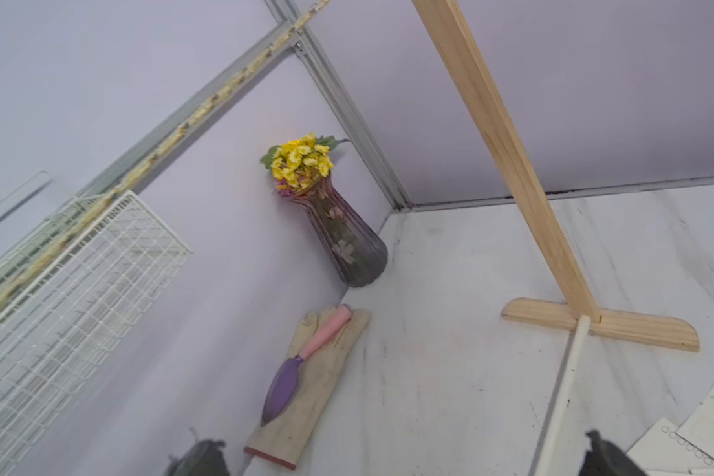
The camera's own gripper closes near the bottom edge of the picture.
The range from the camera to the white rod at pixel (551, 428) is 17.8 inches.
